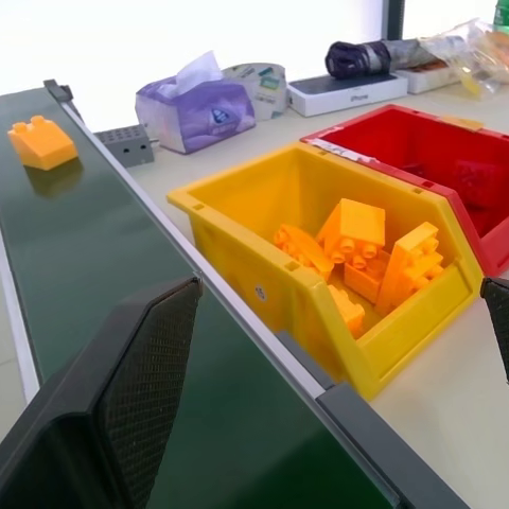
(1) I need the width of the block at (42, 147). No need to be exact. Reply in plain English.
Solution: That'd be about 0.04 m.
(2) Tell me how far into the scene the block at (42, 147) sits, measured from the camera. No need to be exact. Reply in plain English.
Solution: 0.33 m from the camera.
